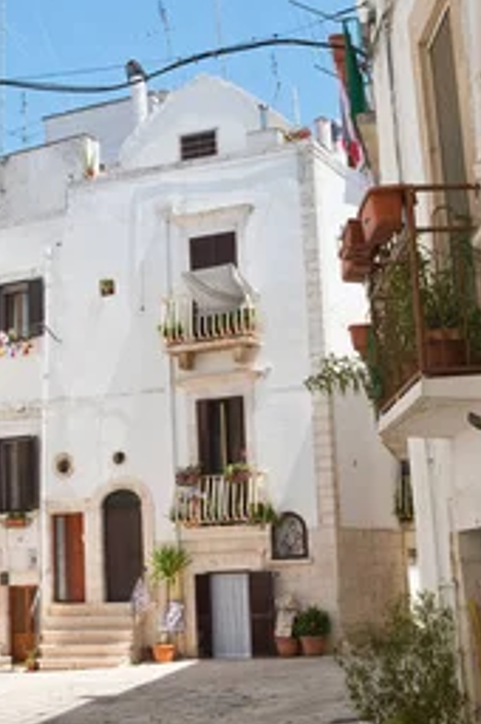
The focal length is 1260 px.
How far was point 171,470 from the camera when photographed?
93.1ft

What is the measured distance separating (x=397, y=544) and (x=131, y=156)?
11240 millimetres

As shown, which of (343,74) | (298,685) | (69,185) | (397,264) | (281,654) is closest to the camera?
(397,264)

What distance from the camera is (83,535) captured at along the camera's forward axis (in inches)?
1136

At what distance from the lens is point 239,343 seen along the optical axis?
27877 millimetres

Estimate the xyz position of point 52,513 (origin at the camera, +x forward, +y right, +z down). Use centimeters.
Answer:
(2922, -439, 353)

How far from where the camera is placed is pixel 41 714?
17272 millimetres

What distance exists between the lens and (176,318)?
28.9 m

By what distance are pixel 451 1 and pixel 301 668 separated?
16314mm

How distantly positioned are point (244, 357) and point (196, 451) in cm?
237

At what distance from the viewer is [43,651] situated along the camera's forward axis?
26.8 metres

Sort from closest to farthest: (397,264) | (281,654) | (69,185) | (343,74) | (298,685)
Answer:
(397,264)
(343,74)
(298,685)
(281,654)
(69,185)

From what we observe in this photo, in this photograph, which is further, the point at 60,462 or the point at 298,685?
the point at 60,462

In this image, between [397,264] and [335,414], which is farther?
[335,414]

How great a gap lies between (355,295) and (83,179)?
23.9 ft

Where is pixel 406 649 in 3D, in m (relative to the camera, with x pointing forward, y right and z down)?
(8.86, 1.14, 1.99)

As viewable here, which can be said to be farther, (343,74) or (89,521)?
(89,521)

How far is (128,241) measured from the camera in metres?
29.9

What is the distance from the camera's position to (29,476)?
97.2 feet

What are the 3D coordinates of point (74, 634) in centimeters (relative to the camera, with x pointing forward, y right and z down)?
(2704, -357, 588)

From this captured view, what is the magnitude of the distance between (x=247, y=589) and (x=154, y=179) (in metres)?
9.90

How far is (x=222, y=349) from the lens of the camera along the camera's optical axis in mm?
28148

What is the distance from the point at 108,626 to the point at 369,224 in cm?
2057
